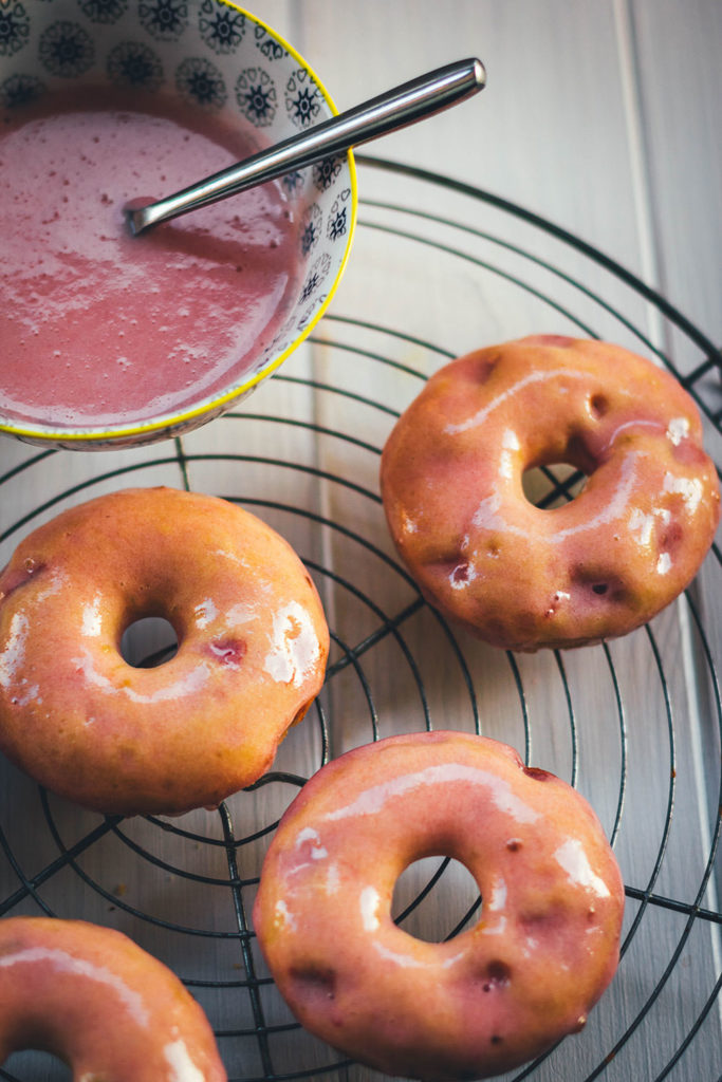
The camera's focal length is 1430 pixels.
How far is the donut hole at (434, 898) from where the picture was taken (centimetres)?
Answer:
Approximately 37 cm
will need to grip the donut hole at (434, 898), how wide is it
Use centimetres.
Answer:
Approximately 2 cm
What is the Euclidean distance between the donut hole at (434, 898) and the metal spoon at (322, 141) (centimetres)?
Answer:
Approximately 19 cm
